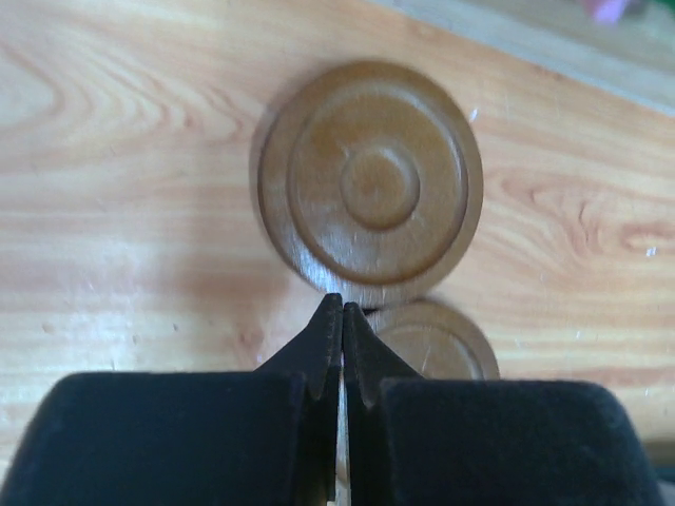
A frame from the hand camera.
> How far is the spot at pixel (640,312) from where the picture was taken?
about 27.2 centimetres
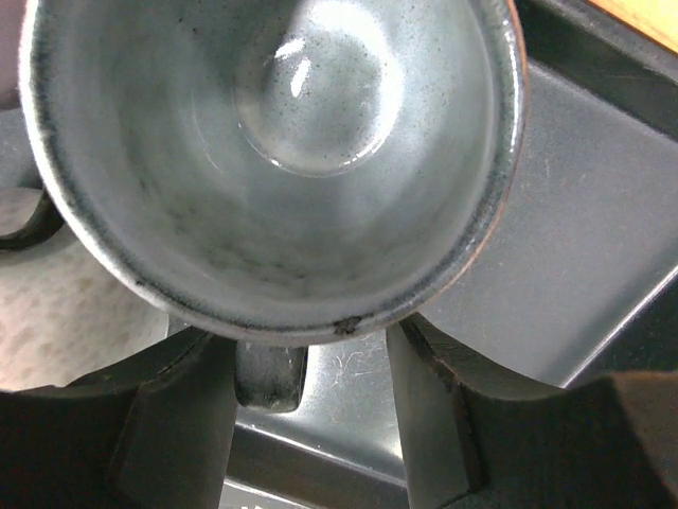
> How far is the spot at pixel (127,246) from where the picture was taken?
about 7.9 centimetres
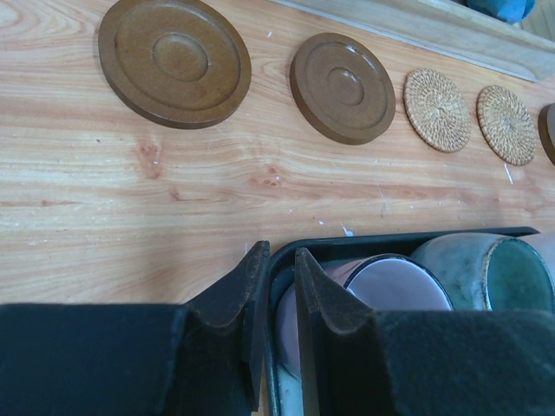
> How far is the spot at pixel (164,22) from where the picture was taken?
about 24.9 centimetres
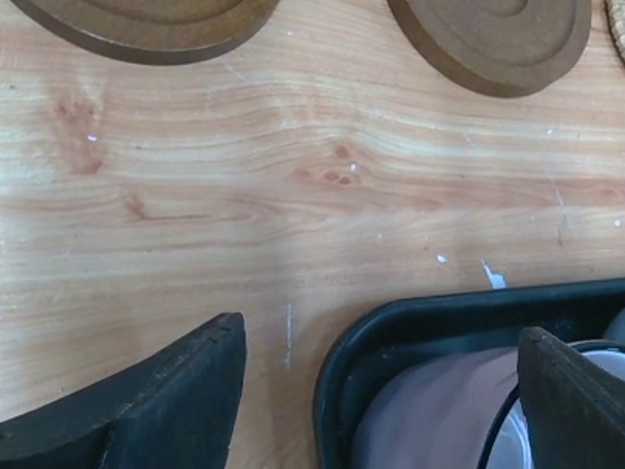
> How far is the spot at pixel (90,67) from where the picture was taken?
about 20.9 centimetres
